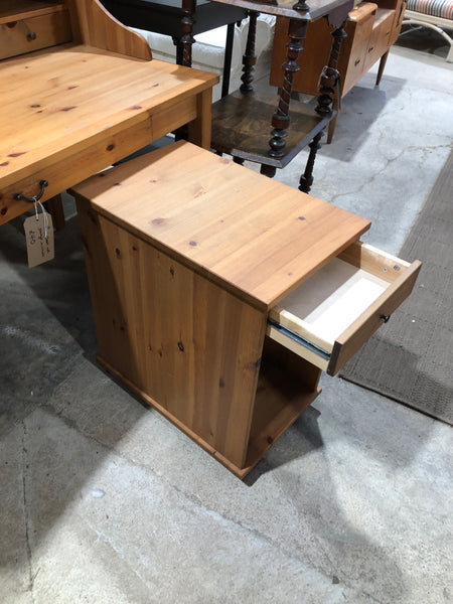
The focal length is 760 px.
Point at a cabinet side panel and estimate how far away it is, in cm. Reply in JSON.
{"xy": [174, 335], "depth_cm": 178.4}
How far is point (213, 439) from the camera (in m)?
1.91
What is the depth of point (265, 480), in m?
1.91
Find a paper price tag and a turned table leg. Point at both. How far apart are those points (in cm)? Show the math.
Paper price tag: pixel (39, 239), depth ≈ 170.9 cm
Turned table leg: pixel (287, 89), depth ≈ 208.3 cm
Offset in the image plane ≈ 73.6 cm
Depth offset = 208.3 - 170.9 = 37.4 cm
Distance = √(offset in the image plane² + depth offset²) = √(73.6² + 37.4²) = 82.6 cm
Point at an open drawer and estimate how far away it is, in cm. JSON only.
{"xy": [341, 306], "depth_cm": 166.2}
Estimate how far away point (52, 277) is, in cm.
248.9
